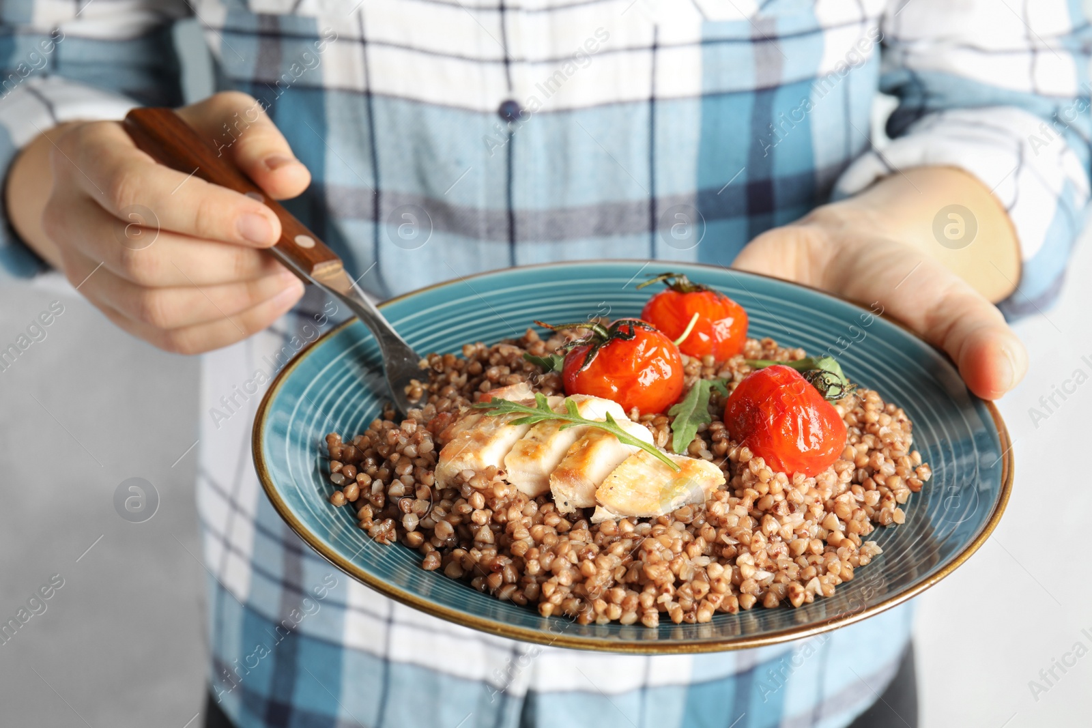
Operator: Need depth of the chicken slice at (654, 486) from the camera.
Robot: 385 mm
Operator: What's the overall length of the roasted cherry tomato at (625, 365)?
Robot: 55 mm
Operator: How wide is the chicken slice at (654, 486) from the gripper's point of view?
Robot: 20 mm
